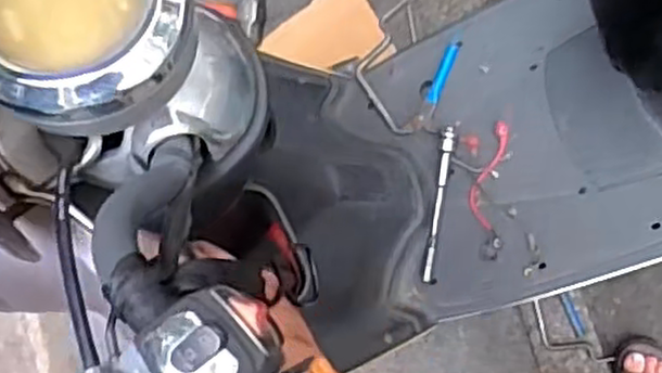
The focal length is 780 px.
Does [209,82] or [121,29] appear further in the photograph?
[209,82]

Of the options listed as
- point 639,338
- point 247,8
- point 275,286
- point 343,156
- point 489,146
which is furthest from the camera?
point 247,8

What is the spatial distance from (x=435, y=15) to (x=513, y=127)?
17.16 inches

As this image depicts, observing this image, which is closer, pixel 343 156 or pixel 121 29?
pixel 121 29

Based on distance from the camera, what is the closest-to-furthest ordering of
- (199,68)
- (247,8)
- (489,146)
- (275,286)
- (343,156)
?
(275,286) → (199,68) → (343,156) → (489,146) → (247,8)

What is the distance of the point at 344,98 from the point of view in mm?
1090

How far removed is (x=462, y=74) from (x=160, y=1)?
69.1 centimetres

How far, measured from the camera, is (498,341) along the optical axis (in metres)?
1.272

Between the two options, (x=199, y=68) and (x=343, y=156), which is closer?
(x=199, y=68)

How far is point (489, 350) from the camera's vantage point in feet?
4.192

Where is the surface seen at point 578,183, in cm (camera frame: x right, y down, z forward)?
(31.7, -0.4, 96.3)

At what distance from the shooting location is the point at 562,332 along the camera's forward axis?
123.7 centimetres

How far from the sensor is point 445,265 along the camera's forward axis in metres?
1.012

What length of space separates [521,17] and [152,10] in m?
0.720

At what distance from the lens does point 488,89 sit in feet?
3.318

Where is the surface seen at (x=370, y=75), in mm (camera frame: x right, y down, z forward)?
(56, -155, 1085)

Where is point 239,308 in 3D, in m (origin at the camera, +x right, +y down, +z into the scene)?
(-0.040, 0.054, 0.354)

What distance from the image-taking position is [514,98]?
0.997 m

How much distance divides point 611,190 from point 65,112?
0.721 meters

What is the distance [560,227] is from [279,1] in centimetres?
74.1

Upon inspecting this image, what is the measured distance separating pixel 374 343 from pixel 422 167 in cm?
23.6

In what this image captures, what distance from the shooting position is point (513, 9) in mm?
1022

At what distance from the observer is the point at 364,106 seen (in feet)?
3.535
